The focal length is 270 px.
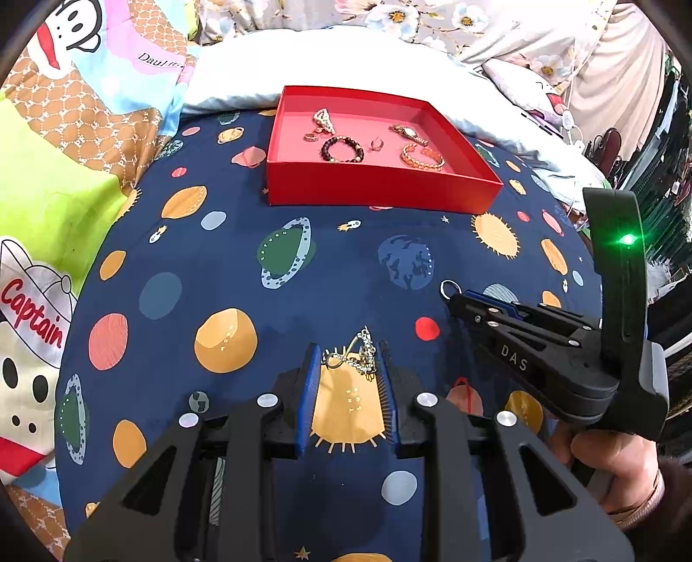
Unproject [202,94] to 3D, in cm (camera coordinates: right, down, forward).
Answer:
(-23.5, -30.5, 30.8)

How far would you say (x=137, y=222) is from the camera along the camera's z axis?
207mm

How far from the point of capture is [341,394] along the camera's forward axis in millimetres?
159

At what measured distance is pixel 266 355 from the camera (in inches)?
6.50

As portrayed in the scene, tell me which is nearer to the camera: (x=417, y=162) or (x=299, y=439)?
(x=299, y=439)

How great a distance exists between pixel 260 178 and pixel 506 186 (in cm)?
35.1

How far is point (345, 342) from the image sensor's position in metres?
0.179

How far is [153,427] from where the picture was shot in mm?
121

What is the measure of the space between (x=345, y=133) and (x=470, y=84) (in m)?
0.775

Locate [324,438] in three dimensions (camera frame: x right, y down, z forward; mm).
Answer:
(-13, 97, 143)

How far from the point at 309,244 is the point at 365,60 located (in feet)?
2.158

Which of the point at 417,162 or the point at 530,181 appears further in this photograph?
the point at 530,181

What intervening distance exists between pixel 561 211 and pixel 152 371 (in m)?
0.603

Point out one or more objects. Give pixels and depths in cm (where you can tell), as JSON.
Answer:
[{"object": "ring", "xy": [450, 288]}, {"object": "silver flower chain", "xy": [355, 361]}, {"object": "gold watch", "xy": [409, 132], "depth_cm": 35.2}, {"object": "pale pillow", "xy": [346, 56], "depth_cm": 54.4}, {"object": "gold bracelet", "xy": [423, 157]}, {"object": "dark bead bracelet", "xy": [341, 149]}]

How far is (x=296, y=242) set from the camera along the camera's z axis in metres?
0.216

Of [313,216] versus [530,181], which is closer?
[313,216]

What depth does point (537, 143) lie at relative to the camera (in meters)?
0.466

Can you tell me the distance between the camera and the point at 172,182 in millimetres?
244
